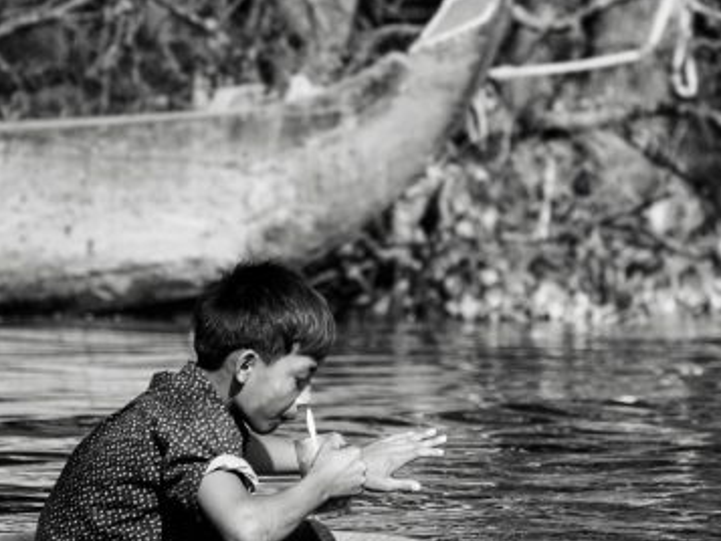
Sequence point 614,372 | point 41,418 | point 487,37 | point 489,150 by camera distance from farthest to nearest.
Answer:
1. point 489,150
2. point 487,37
3. point 614,372
4. point 41,418

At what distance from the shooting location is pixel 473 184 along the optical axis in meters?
24.1

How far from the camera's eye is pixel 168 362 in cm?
1752

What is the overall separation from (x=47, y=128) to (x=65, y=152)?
176 mm

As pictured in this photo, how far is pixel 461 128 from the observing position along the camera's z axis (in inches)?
921

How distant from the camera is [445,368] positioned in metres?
17.8

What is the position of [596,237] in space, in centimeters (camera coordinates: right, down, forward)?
(158, -22, 2393)

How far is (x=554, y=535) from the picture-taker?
32.5 feet

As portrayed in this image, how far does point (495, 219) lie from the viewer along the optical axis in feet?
78.7

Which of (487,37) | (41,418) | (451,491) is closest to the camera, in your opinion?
(451,491)

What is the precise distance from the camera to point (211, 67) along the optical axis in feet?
78.0

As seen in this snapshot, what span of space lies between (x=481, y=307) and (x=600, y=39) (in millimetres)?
3223

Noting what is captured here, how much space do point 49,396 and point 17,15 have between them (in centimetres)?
912

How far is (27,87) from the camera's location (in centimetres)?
2475

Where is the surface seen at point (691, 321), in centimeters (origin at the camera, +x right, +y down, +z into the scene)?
(214, 33, 2312)

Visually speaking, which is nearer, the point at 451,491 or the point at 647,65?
the point at 451,491

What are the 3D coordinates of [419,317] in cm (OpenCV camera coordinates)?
(39, 32, 2386)

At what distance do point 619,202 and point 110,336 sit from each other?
5.67 m

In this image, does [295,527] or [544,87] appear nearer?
[295,527]

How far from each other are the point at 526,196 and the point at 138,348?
6.01 meters

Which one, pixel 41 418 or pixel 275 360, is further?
pixel 41 418

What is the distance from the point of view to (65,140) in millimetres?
20664

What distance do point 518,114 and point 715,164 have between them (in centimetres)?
191
